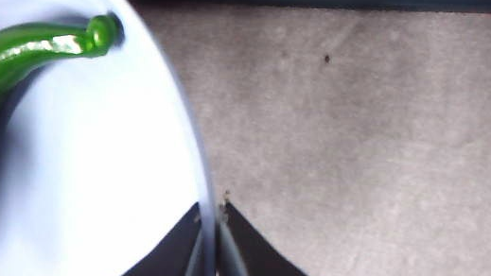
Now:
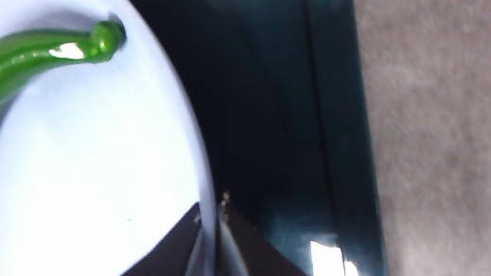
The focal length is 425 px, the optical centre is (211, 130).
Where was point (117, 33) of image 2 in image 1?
moved
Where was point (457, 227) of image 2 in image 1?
out of view
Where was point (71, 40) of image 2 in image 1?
moved
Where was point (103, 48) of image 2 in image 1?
moved
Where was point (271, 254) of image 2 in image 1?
on the gripper
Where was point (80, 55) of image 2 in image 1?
moved
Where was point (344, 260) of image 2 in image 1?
out of view
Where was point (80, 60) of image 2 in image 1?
moved
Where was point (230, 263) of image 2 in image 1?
on the gripper
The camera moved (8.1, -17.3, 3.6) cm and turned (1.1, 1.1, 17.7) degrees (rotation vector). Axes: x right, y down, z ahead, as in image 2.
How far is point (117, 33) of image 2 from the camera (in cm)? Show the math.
In image 1: it moved, so can't triangulate
Estimated depth ≈ 14.3 cm
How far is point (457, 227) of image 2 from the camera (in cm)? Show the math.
In image 1: out of view, so can't triangulate
Estimated depth ≈ 12.3 cm
